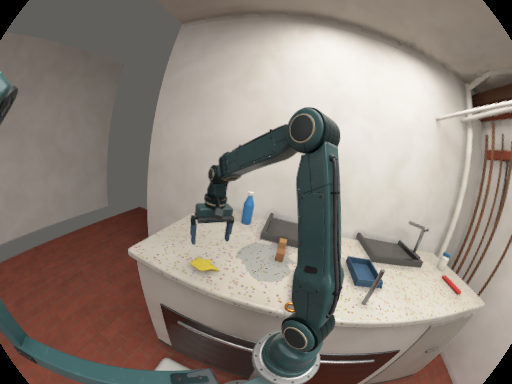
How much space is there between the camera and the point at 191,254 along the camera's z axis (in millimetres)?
740

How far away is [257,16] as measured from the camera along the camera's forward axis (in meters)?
1.072

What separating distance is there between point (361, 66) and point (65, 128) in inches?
144.92

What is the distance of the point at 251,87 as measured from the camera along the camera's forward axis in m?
1.232

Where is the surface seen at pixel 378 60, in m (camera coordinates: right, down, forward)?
(1.005, -1.079, 0.940)

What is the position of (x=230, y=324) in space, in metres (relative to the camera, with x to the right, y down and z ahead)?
(-0.108, 0.564, 0.612)

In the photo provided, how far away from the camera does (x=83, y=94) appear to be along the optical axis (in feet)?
5.048

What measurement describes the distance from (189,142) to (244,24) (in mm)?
1226

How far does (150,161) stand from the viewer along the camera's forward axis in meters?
1.565

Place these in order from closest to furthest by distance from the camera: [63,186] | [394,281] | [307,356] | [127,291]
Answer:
[307,356] < [394,281] < [127,291] < [63,186]

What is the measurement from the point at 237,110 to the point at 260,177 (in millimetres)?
557

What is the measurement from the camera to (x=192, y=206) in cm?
153.4

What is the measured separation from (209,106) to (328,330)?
154.5 cm

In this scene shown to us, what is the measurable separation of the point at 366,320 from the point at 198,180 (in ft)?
4.847

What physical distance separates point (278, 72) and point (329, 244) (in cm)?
136.3

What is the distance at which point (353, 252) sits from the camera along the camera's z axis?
1000mm

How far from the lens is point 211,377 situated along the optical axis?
120 mm

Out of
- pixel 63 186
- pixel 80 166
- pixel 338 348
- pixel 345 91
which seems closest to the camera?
pixel 338 348

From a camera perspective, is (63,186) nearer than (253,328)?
No

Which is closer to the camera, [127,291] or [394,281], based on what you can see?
[394,281]

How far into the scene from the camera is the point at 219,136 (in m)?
1.362

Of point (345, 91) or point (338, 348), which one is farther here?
point (345, 91)

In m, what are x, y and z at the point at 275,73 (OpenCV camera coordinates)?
(0.151, -0.915, 1.170)
